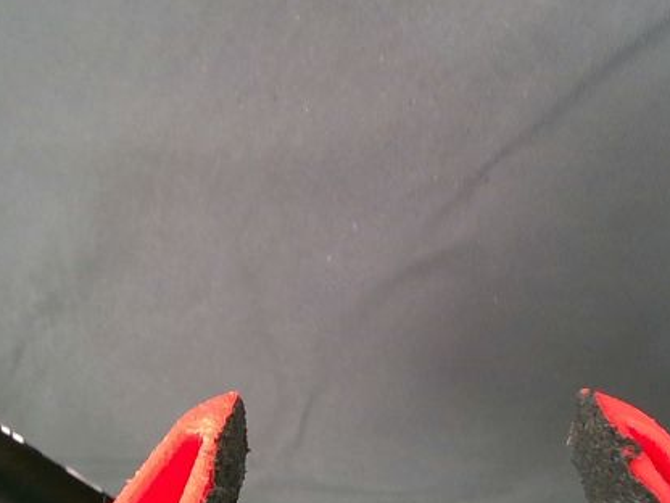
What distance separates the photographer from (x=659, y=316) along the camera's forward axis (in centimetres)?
19.1

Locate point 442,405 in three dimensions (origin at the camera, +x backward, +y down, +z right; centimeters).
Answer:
(-22.1, 5.5, 3.9)

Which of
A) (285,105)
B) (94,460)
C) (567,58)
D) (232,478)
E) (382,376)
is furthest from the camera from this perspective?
(94,460)

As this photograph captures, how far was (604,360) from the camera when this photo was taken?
7.89 inches

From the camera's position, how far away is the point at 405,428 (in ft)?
0.75

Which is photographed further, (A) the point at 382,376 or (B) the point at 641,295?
(A) the point at 382,376

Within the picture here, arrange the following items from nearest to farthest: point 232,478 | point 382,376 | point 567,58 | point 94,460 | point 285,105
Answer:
point 232,478 → point 567,58 → point 285,105 → point 382,376 → point 94,460

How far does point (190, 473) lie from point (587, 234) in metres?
0.15

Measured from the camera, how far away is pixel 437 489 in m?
0.23

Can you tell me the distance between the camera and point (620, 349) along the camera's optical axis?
198mm

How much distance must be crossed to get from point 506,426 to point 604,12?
13.8cm

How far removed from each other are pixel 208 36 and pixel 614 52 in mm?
122

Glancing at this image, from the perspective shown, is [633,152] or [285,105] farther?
[285,105]

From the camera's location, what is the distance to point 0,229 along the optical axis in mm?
244

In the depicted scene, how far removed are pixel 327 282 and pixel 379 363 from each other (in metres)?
0.04

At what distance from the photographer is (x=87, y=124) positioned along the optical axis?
220 millimetres

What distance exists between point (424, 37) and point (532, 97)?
0.04 metres

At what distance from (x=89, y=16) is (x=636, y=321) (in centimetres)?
20.4

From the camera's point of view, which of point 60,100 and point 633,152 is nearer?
point 633,152

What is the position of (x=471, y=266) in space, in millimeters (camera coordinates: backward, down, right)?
(-202, 5, 45)

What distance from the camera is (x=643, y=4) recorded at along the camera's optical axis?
167 mm

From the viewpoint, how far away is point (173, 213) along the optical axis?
0.22m

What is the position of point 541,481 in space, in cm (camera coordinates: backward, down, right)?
(-22.0, 8.3, 7.5)
